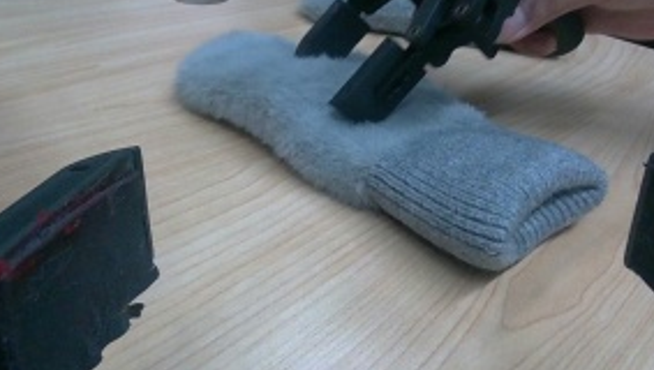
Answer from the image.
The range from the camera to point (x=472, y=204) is 18cm.
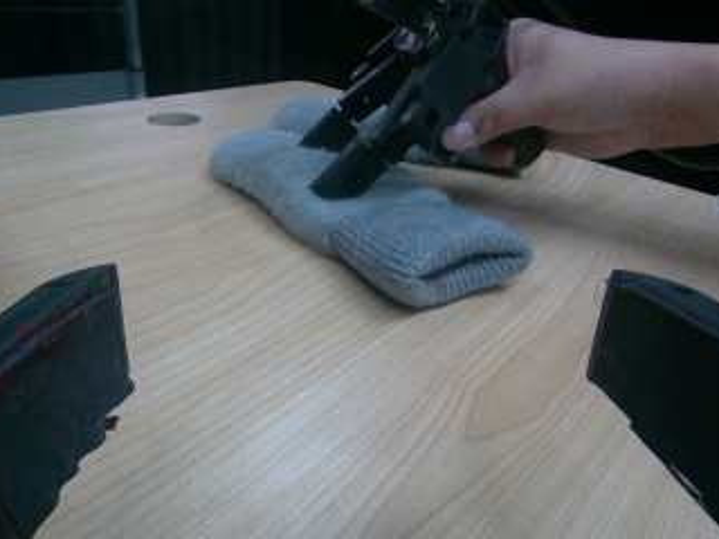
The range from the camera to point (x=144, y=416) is 16cm.
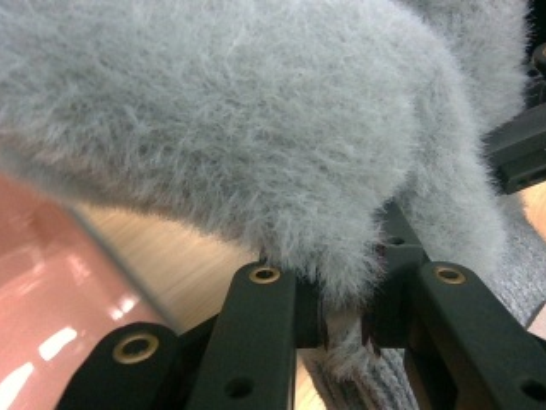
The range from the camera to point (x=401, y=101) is 9cm.
